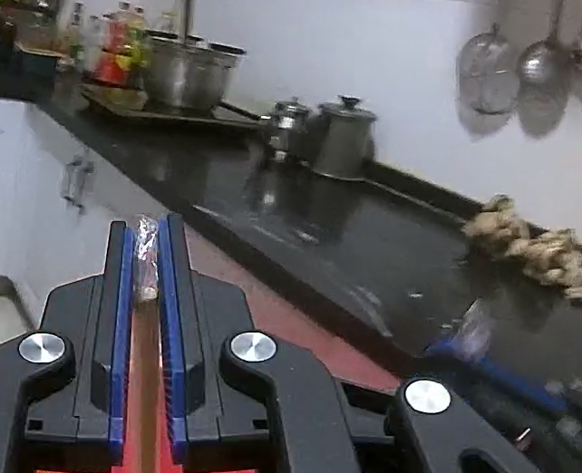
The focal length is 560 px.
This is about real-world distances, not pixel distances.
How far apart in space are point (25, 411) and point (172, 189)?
31.99 inches

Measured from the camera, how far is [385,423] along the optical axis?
0.259 ft

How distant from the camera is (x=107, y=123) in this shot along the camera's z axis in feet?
3.833

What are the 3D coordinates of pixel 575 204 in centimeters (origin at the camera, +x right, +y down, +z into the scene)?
(54.2, -2.8, 96.0)

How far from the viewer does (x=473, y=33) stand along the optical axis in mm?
1072

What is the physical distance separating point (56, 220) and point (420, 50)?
0.950 metres

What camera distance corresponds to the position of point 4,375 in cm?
7.0

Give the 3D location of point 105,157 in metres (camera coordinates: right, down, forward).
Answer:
(-0.361, -0.152, 1.042)

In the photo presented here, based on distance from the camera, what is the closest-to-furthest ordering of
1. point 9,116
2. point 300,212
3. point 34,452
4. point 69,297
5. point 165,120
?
1. point 34,452
2. point 69,297
3. point 300,212
4. point 165,120
5. point 9,116

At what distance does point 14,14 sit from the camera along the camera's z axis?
1.658 m

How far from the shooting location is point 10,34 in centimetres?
165.3

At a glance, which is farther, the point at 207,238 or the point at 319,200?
the point at 319,200

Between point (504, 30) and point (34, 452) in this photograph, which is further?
point (504, 30)

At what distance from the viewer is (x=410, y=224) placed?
1.002 meters

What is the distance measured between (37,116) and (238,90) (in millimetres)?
601

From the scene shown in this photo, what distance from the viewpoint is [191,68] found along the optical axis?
1.298 m

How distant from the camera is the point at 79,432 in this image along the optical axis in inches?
2.72

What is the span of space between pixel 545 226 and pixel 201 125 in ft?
2.661

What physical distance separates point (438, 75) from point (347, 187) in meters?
0.310

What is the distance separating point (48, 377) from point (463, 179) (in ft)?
3.727

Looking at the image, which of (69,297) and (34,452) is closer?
(34,452)

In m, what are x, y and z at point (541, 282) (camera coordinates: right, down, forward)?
(0.403, 0.091, 0.831)

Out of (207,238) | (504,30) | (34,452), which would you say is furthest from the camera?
(504,30)
